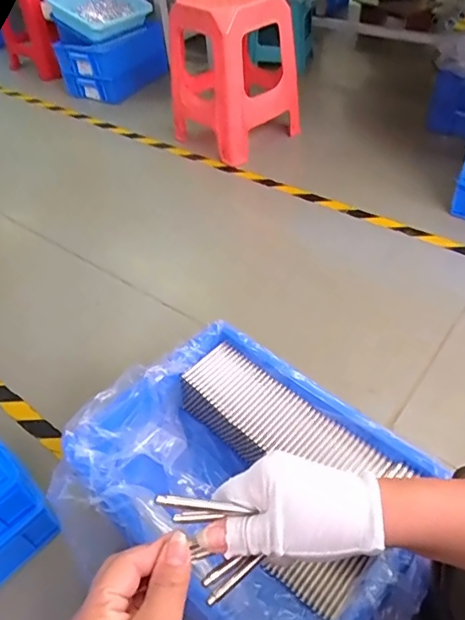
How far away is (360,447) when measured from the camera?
0.631 metres

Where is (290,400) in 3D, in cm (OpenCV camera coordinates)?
(8.2, 12.8, 68.5)

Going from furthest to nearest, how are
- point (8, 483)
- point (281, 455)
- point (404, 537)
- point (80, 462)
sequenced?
point (8, 483) → point (80, 462) → point (281, 455) → point (404, 537)

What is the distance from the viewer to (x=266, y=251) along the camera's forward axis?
1586 mm

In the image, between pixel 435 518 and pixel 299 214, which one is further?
pixel 299 214

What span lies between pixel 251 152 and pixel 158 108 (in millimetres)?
583

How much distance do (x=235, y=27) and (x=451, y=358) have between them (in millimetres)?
1053

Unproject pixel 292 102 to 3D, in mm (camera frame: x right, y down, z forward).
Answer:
(195, -668, 1615)

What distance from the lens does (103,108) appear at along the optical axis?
2.103m

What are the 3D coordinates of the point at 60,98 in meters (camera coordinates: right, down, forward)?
(-0.795, -0.975, 2.314)

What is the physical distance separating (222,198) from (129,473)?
1092 mm

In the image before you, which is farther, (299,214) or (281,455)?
(299,214)

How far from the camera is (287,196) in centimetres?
150.0

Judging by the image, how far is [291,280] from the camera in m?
1.569

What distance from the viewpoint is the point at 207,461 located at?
2.344 feet

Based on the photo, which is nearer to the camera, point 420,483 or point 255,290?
point 420,483

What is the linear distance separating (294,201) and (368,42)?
1102mm

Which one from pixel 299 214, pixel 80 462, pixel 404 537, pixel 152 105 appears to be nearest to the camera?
pixel 404 537

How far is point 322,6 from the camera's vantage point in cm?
230.4

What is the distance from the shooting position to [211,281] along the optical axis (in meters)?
1.678

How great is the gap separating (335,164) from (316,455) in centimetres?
126.7

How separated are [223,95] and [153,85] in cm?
70.4

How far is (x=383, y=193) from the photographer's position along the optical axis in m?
1.570
